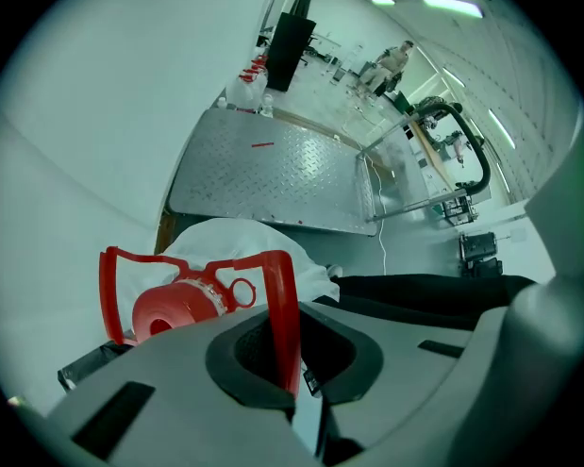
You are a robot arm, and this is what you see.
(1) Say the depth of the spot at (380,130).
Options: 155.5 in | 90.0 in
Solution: 90.0 in
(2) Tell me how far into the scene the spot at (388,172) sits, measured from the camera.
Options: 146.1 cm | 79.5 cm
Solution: 146.1 cm
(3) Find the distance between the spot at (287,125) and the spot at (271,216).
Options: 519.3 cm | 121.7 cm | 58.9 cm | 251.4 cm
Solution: 58.9 cm
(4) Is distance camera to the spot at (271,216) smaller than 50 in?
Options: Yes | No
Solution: Yes
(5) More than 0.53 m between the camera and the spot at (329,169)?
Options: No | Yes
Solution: Yes
